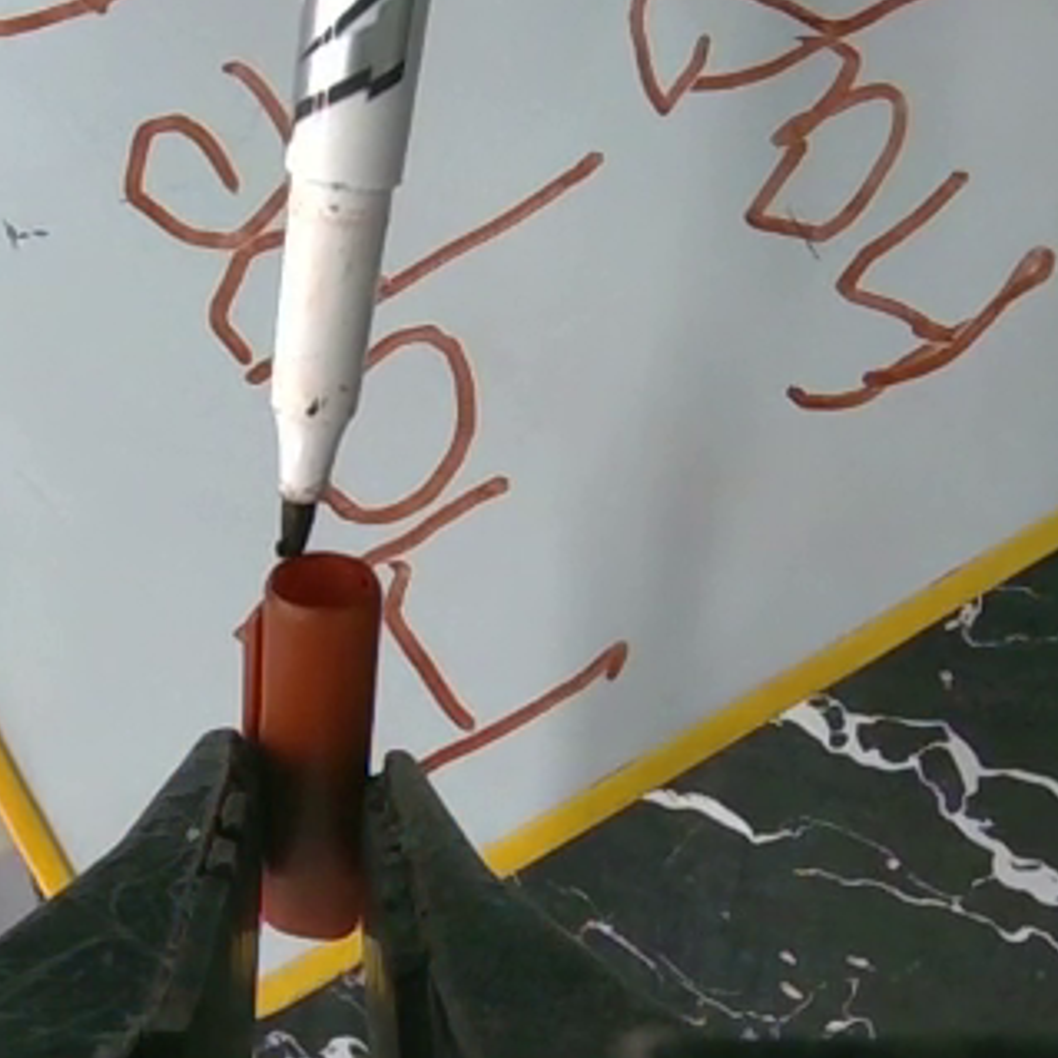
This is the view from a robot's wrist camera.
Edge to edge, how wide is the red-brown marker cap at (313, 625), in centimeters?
1.0 centimeters
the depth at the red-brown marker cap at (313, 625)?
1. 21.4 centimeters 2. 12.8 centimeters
2. 12.8 centimeters
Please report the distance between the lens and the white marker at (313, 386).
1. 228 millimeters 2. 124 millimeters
2. 124 millimeters
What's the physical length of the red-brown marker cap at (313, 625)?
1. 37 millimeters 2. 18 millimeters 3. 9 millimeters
1. 37 millimeters
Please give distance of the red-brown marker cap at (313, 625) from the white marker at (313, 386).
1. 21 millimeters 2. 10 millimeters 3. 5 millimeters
1. 21 millimeters
